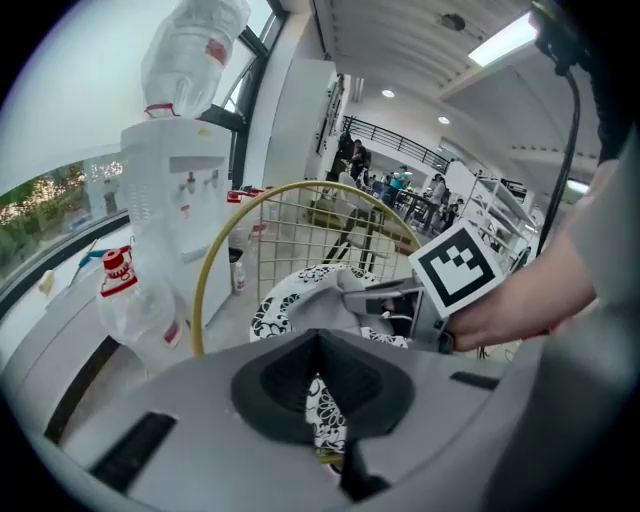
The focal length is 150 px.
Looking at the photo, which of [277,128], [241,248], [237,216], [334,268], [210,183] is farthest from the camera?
[277,128]

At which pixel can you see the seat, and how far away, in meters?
(275, 310), 0.274 meters

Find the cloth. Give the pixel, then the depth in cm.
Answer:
(320, 298), 22.5 cm

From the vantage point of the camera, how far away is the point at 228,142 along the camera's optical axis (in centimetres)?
42.4

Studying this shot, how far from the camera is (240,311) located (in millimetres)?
767

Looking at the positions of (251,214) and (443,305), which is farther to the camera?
(251,214)

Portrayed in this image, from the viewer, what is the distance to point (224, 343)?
1.970 feet

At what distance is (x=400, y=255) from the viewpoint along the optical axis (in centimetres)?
220.8

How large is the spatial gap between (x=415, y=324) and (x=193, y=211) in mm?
639

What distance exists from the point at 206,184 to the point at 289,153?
3.592ft

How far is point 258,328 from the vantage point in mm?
240

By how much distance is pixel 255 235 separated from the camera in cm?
114.7

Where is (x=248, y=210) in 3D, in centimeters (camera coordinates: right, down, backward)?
(-10.9, -7.4, -21.8)

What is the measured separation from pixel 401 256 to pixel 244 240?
216.5cm

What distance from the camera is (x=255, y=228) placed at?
3.689 ft

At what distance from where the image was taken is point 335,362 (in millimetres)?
82

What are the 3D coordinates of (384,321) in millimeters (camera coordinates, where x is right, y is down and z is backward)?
(95, 92, -197)

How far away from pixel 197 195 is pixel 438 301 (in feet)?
2.124

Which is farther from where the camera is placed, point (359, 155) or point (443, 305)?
point (359, 155)
